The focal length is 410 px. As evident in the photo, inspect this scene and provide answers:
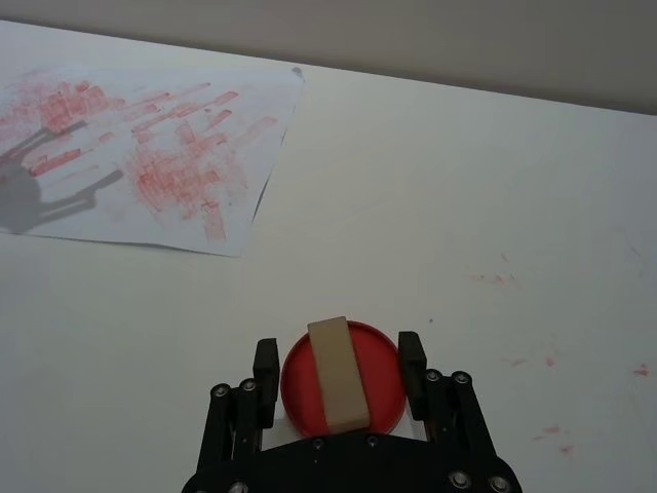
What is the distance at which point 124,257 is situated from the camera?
0.27 metres

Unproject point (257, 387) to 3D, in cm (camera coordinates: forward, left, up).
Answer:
(14.8, 2.6, -5.2)

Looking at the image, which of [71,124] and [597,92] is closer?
[597,92]

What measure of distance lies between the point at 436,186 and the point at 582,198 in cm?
9.3

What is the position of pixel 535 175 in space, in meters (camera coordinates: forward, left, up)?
(0.274, -0.141, 0.049)

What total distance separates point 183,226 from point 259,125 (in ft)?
0.34

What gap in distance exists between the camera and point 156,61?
14.93 inches

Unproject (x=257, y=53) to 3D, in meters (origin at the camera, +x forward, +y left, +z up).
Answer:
(0.390, 0.069, 0.187)

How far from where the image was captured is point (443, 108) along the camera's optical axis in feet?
1.03

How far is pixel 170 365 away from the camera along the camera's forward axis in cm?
22.9

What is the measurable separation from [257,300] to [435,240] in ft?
0.39

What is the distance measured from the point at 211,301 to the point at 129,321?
5.1 centimetres

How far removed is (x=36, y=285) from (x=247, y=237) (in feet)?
0.47

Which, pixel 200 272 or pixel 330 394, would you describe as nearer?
pixel 330 394

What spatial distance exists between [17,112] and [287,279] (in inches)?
12.24

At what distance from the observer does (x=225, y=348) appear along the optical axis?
0.23 metres

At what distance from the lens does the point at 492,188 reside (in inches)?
10.78

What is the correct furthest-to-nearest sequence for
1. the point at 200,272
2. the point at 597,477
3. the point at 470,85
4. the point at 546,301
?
the point at 470,85, the point at 200,272, the point at 546,301, the point at 597,477

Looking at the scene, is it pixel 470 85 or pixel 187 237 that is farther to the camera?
pixel 470 85

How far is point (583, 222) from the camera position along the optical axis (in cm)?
25.4

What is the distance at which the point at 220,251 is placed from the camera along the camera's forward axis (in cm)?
26.9

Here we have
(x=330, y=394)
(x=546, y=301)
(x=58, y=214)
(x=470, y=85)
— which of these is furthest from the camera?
(x=470, y=85)

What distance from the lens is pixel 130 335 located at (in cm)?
24.2
